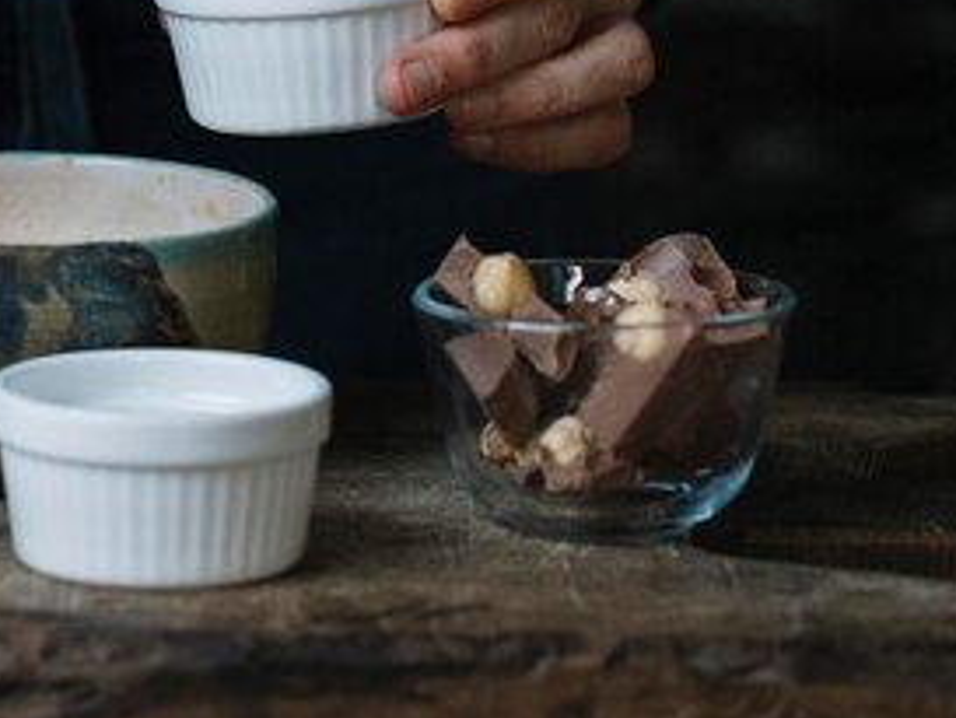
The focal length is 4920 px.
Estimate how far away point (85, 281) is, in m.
1.29
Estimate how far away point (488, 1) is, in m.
1.38
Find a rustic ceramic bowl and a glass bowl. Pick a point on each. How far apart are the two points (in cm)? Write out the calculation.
Rustic ceramic bowl: at (5, 281), depth ~ 128.8 cm
Glass bowl: at (604, 408), depth ~ 126.5 cm
Difference across the image ~ 15.7 cm
Depth difference = 128.8 - 126.5 = 2.3 cm
Straight-line distance = sqrt(difference across the image**2 + depth difference**2) = sqrt(15.7**2 + 2.3**2) = 15.9 cm
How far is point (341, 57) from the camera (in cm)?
135.1
